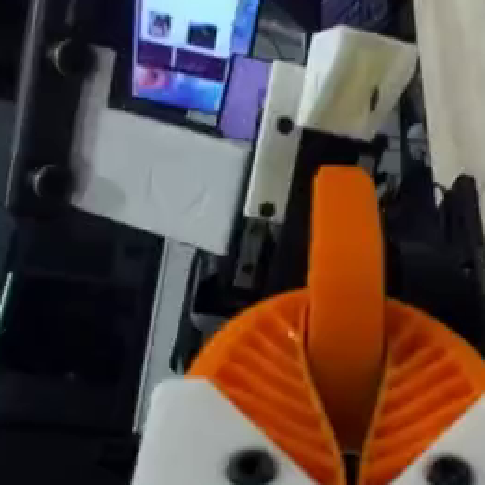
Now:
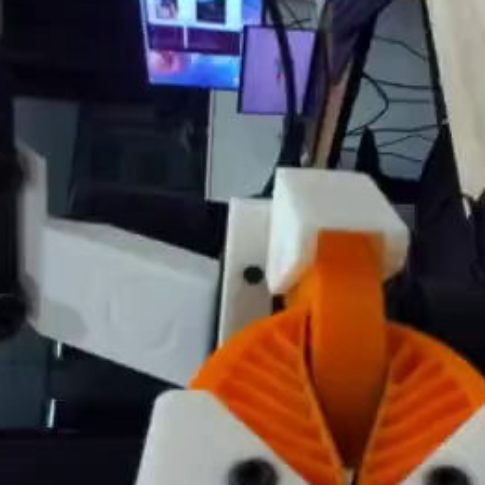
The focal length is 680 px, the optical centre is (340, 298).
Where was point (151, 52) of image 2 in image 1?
[137, 67]
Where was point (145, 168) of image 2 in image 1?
hidden
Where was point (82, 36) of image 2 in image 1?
hidden
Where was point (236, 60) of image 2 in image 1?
[220, 85]
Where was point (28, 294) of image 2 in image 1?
[77, 173]
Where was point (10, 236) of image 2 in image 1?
[72, 119]
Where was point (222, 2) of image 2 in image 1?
[213, 29]
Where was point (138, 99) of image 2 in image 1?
hidden
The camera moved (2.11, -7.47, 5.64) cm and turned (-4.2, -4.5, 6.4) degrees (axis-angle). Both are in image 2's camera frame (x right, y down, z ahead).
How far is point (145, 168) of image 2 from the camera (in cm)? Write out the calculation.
In image 1: hidden, so can't triangulate
Estimated depth ≈ 360.4 cm
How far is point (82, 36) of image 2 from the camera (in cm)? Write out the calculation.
In image 1: hidden, so can't triangulate
Estimated depth ≈ 356.8 cm
